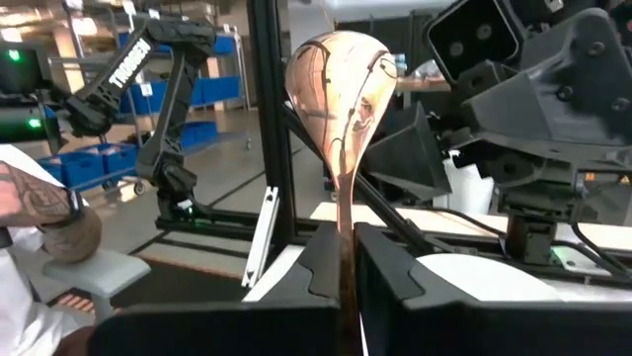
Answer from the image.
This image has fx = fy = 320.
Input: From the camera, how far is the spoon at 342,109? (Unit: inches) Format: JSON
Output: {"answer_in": 4.2}
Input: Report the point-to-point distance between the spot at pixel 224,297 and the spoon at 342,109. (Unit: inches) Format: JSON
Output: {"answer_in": 15.5}
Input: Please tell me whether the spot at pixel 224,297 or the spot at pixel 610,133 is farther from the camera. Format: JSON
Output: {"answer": "spot at pixel 224,297"}
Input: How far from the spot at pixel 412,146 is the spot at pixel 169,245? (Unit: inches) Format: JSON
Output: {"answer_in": 92.9}
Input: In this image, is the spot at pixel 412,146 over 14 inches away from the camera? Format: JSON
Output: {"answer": false}
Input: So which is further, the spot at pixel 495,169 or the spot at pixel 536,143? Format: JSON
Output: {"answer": "spot at pixel 495,169"}
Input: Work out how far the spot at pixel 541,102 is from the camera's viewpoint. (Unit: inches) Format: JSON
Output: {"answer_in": 5.7}
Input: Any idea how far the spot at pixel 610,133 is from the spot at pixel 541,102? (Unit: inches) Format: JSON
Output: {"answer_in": 1.2}
